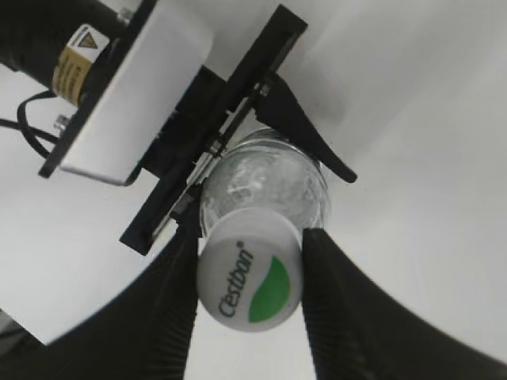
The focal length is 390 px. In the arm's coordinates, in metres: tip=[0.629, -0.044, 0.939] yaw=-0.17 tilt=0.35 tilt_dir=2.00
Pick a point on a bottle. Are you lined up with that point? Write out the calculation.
Bottle: pixel (264, 194)
Going straight down, the gripper lands at: (251, 257)
Error right in the picture ≈ -0.001 m
Error up in the picture ≈ 0.014 m
Picture right, in the arm's axes = (cos(yaw), sin(yaw)) = (cos(-0.17), sin(-0.17)) = (0.986, -0.169)
Picture up, in the arm's axes = (-sin(yaw), cos(yaw)) = (0.169, 0.986)
Move = error right * picture right + error up * picture up = -0.001 * (0.986, -0.169) + 0.014 * (0.169, 0.986) = (0.001, 0.014) m
Target = tip + move = (0.629, -0.044) + (0.001, 0.014) = (0.630, -0.030) m
Length of the move = sqrt(0.001^2 + 0.014^2) = 0.014 m
Lined up (within 0.02 m)? 0.014 < 0.02, so yes
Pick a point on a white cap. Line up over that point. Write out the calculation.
White cap: pixel (250, 261)
Going straight down, the gripper lands at: (251, 257)
Error right in the picture ≈ 0.004 m
Error up in the picture ≈ 0.008 m
Picture right, in the arm's axes = (cos(yaw), sin(yaw)) = (cos(-0.17), sin(-0.17)) = (0.986, -0.169)
Picture up, in the arm's axes = (-sin(yaw), cos(yaw)) = (0.169, 0.986)
Move = error right * picture right + error up * picture up = 0.004 * (0.986, -0.169) + 0.008 * (0.169, 0.986) = (0.005, 0.007) m
Target = tip + move = (0.629, -0.044) + (0.005, 0.007) = (0.634, -0.037) m
Length of the move = sqrt(0.005^2 + 0.007^2) = 0.009 m
Already lined up (within 0.02 m)? 0.009 < 0.02, so yes
